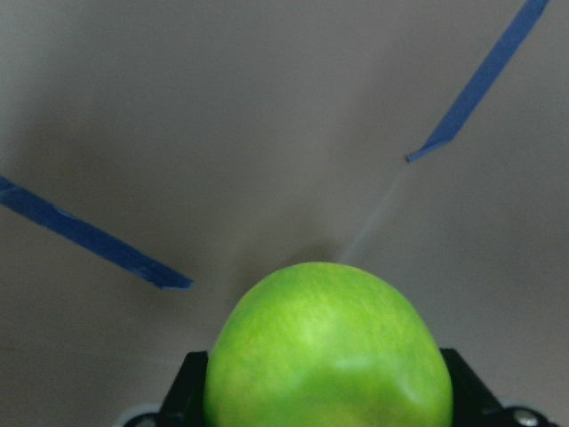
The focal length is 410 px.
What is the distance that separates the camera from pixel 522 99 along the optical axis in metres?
0.183

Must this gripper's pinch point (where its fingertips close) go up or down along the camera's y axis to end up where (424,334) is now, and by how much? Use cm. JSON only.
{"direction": "up", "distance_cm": 1.9}

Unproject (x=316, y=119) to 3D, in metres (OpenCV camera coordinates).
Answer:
(0.013, -0.040, 0.173)

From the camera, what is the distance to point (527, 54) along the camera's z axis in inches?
7.08

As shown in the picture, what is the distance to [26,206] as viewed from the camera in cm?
16.5

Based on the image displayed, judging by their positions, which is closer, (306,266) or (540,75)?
(306,266)

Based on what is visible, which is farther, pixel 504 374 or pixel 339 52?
pixel 504 374

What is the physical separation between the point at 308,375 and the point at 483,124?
5.38 inches

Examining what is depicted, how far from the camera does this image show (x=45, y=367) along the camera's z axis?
0.178 metres

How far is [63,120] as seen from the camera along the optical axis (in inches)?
6.32

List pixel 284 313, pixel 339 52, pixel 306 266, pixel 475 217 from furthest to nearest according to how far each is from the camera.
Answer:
pixel 475 217 → pixel 339 52 → pixel 306 266 → pixel 284 313

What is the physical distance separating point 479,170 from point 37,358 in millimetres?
212

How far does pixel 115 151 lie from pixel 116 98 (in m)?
0.021

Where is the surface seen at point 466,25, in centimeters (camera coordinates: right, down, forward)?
(7.6, -8.0, 17.4)

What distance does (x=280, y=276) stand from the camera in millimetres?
142

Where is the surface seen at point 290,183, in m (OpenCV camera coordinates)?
(0.001, -0.014, 0.177)

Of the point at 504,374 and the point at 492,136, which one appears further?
the point at 504,374

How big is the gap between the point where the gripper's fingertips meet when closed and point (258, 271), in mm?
47

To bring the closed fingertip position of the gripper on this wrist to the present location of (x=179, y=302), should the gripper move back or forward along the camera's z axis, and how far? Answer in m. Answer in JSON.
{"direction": "forward", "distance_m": 0.021}

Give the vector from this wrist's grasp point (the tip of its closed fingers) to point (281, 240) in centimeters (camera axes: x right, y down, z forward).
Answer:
(-1.5, -4.6, 2.1)

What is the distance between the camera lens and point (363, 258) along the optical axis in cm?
18.8

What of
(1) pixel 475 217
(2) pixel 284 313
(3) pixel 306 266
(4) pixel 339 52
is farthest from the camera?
(1) pixel 475 217

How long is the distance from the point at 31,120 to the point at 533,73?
0.692 feet

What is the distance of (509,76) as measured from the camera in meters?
0.181

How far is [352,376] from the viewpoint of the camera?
0.113 metres

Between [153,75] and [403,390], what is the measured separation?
0.466ft

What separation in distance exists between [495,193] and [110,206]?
0.559ft
